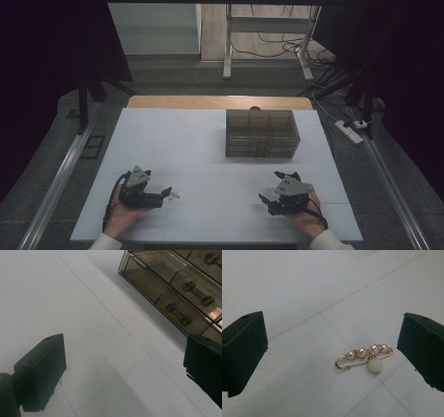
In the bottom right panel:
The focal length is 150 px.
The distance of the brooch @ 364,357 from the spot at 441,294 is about 135 millimeters.
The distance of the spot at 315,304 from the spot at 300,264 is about 76 millimeters.
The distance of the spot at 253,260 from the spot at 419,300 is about 226 millimeters.
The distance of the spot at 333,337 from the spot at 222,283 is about 156 millimeters.
